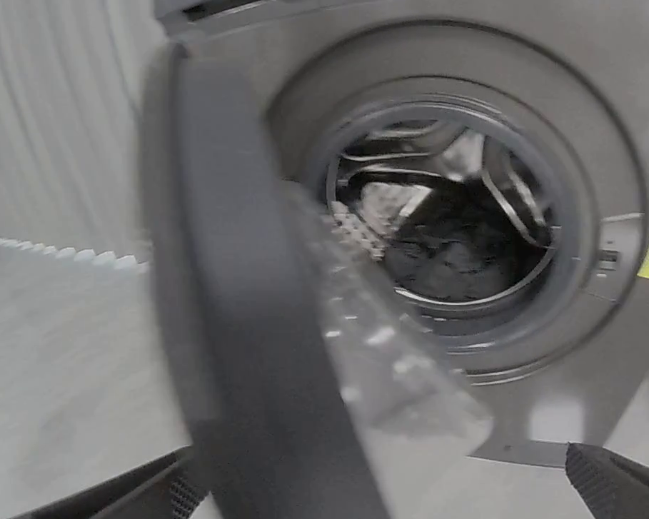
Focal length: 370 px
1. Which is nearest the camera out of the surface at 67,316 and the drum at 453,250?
drum at 453,250
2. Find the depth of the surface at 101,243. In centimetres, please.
158.4
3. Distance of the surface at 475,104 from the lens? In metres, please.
0.291
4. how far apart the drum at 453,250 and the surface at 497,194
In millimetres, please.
135
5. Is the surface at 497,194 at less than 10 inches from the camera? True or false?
false
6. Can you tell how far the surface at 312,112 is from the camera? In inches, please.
14.5
